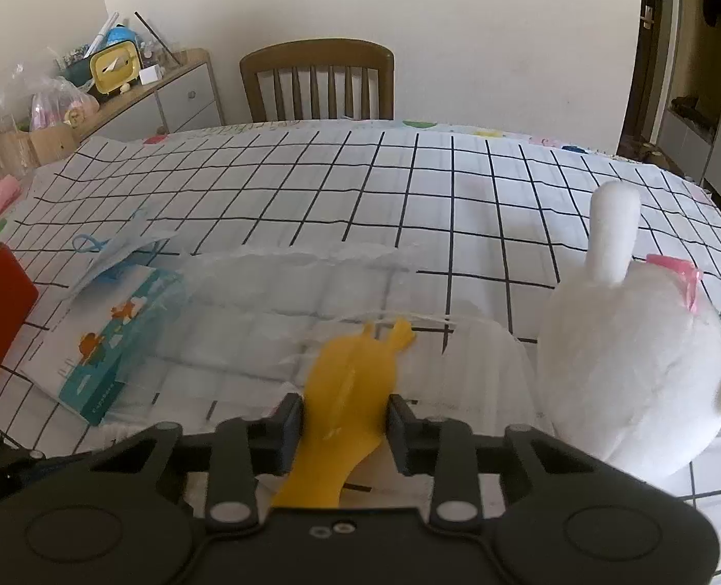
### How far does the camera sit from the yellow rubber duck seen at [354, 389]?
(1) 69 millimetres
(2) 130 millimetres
2

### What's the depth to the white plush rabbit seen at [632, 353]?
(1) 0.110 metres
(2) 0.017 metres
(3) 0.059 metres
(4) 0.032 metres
1

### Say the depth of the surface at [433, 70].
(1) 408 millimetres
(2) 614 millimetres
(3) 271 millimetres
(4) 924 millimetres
4

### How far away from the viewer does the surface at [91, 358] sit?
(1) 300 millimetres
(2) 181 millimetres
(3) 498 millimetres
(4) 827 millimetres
2

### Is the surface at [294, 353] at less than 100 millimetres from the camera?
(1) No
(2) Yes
1

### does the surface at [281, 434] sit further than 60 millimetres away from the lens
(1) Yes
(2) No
1

